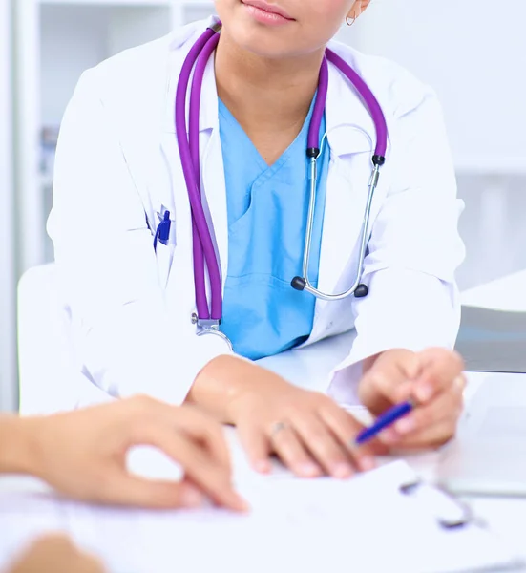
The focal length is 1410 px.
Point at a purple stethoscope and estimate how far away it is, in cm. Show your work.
Pixel: (194, 181)
Endpoints: (222, 336), (328, 50)
Apparent size = sqrt((328 - 222)**2 + (336 - 50)**2) = 305 px
Real size ~ 36.4 cm
Depth = focal length * real size / apparent size = 1410 * 36.4 / 305 = 168.3 cm
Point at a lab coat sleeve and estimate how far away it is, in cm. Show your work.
Pixel: (111, 261)
Endpoints: (82, 77), (142, 392)
Apparent size = sqrt((142 - 82)**2 + (392 - 77)**2) = 321 px
Real size ~ 36.0 cm
Depth = focal length * real size / apparent size = 1410 * 36.0 / 321 = 158.1 cm
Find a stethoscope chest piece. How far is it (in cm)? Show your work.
Pixel: (212, 335)
Endpoints: (192, 317), (232, 351)
Apparent size = sqrt((232 - 192)**2 + (351 - 317)**2) = 52 px
Real size ~ 6.1 cm
Depth = focal length * real size / apparent size = 1410 * 6.1 / 52 = 165.4 cm
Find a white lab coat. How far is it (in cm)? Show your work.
Pixel: (152, 180)
Endpoints: (49, 222), (455, 220)
Apparent size = sqrt((455 - 49)**2 + (222 - 220)**2) = 406 px
Real size ~ 48.0 cm
Depth = focal length * real size / apparent size = 1410 * 48.0 / 406 = 166.7 cm
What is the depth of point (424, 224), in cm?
168.7
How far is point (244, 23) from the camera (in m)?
1.601
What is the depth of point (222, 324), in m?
1.698
